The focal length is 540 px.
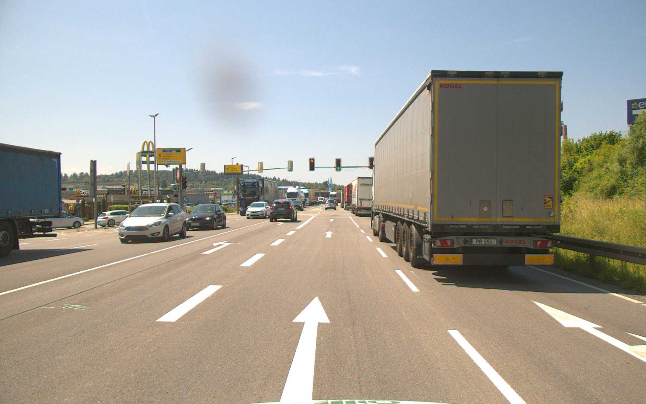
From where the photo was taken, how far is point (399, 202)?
623 inches

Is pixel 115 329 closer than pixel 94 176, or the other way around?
pixel 115 329

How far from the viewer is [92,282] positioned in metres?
9.76

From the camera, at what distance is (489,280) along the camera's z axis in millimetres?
10927

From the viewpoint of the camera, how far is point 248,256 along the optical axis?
15.1m

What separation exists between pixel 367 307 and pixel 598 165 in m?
46.7

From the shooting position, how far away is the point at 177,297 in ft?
28.5

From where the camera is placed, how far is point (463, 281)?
1058cm

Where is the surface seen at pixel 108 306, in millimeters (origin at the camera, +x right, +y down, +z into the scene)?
(-3139, 1470, 7771)

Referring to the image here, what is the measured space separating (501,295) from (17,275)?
32.4 feet

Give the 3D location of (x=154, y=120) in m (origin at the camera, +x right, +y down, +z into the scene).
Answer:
(-14.62, -6.31, 45.81)

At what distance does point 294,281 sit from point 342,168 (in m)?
49.1

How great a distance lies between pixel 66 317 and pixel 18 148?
11.4 meters

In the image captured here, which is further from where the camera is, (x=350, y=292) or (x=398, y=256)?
(x=398, y=256)

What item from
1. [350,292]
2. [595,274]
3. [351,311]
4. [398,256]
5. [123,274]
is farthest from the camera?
[398,256]

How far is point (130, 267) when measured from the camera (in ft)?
40.7

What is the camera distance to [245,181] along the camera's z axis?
61.9 metres

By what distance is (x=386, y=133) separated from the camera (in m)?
19.6

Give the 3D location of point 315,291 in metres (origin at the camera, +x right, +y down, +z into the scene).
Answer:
(-0.22, 1.53, 9.42)

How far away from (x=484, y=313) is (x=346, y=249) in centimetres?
1016

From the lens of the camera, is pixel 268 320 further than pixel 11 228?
No

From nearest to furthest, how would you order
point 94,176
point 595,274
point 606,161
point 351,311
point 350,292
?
point 351,311, point 350,292, point 595,274, point 94,176, point 606,161

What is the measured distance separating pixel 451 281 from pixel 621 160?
38.4m
